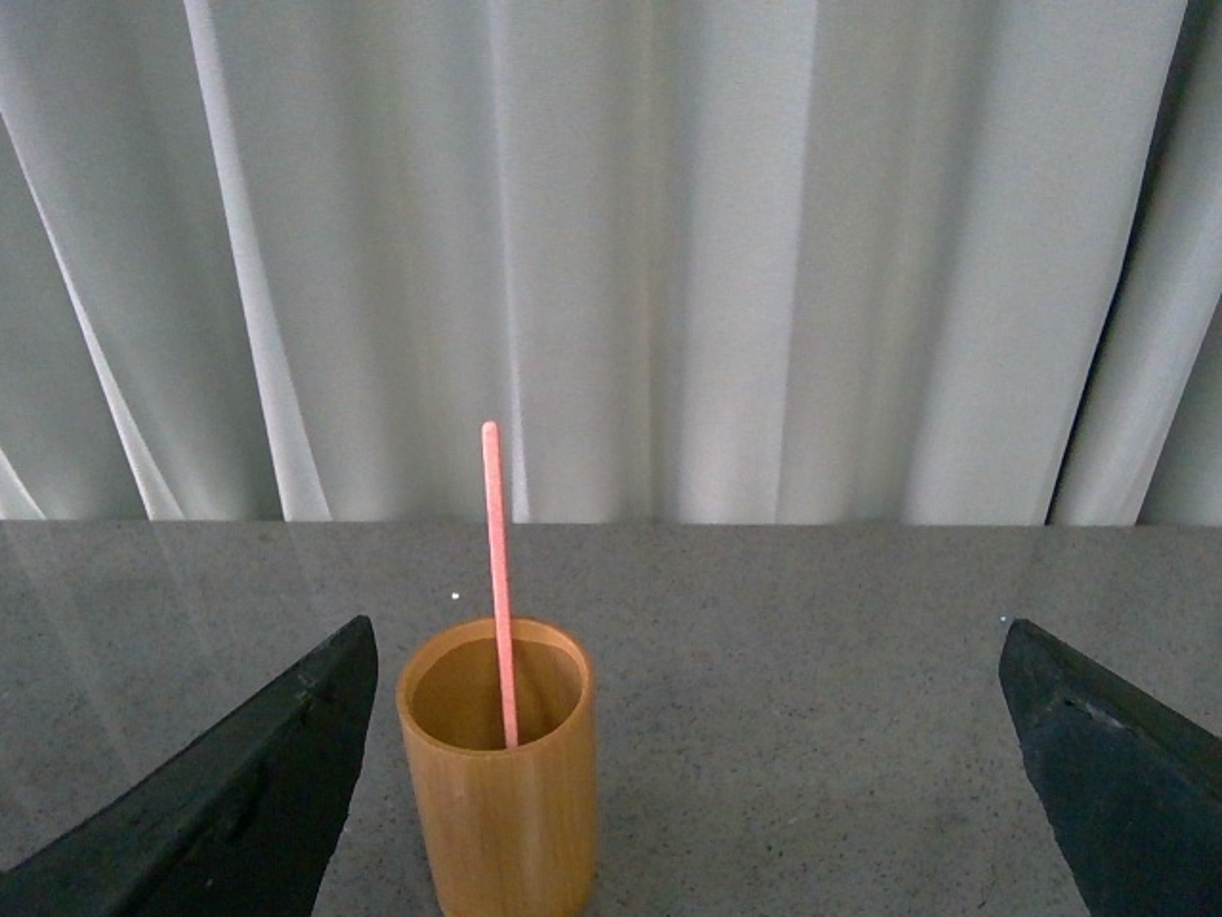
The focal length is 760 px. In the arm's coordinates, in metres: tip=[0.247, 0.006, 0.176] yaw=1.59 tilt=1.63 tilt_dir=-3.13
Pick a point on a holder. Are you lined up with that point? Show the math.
Holder: pixel (499, 803)
Where the gripper would land if lowered vertically: below the image
Gap right in the image ≈ -0.057 m
Gap up in the image ≈ 0.124 m
Image right, in the arm's axes = (cos(yaw), sin(yaw)) = (cos(1.59), sin(1.59)) = (-0.019, 1.000)
Image up, in the arm's axes = (-sin(yaw), cos(yaw)) = (-1.000, -0.019)
Move = gap right × image right + gap up × image up = -0.057 × (-0.019, 1.000) + 0.124 × (-1.000, -0.019) = (-0.123, -0.059) m
New position = tip + move = (0.247, 0.006) + (-0.123, -0.059) = (0.124, -0.053) m
Distance to move = √((-0.123)² + (-0.059)²) = 0.136 m
Lined up (within 0.02 m)? 0.136 ≥ 0.02, so no
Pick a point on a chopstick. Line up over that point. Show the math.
Chopstick: pixel (499, 574)
Where the gripper would land if lowered vertically: below the image
Gap right in the image ≈ -0.061 m
Gap up in the image ≈ 0.204 m
Image right, in the arm's axes = (cos(yaw), sin(yaw)) = (cos(1.59), sin(1.59)) = (-0.019, 1.000)
Image up, in the arm's axes = (-sin(yaw), cos(yaw)) = (-1.000, -0.019)
Move = gap right × image right + gap up × image up = -0.061 × (-0.019, 1.000) + 0.204 × (-1.000, -0.019) = (-0.203, -0.065) m
New position = tip + move = (0.247, 0.006) + (-0.203, -0.065) = (0.044, -0.059) m
Distance to move = √((-0.203)² + (-0.065)²) = 0.213 m
Lined up already (within 0.02 m)? 0.213 ≥ 0.02, so no
